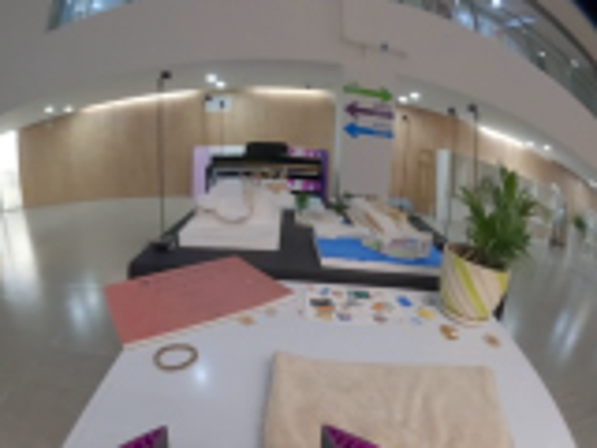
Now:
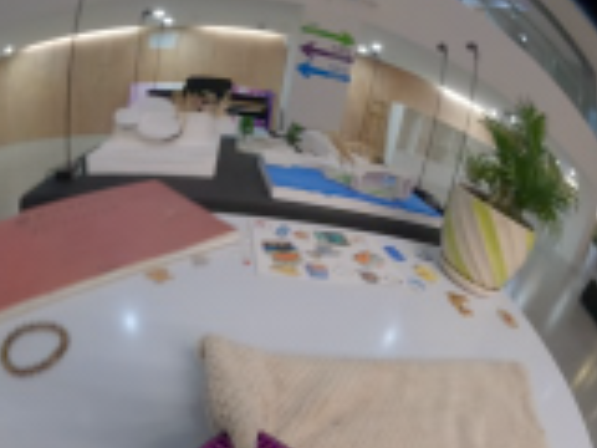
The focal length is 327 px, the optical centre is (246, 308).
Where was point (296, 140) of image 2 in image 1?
[345, 207]
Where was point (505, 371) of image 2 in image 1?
[468, 371]
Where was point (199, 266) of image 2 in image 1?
[271, 316]
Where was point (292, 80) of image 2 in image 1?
[342, 140]
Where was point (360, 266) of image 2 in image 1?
[375, 312]
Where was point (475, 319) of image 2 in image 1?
[460, 342]
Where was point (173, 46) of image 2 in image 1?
[229, 109]
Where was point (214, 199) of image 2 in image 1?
[278, 269]
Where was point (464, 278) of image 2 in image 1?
[455, 314]
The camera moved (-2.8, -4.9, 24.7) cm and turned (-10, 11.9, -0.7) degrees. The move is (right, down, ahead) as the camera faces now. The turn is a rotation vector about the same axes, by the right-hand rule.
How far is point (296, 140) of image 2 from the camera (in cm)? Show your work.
Match in image 1: (345, 207)
Lens distortion: too large to triangulate
Estimated depth ≈ 129.7 cm
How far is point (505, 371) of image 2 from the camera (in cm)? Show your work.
Match in image 1: (468, 371)
Lens distortion: too large to triangulate
Estimated depth ≈ 28.1 cm
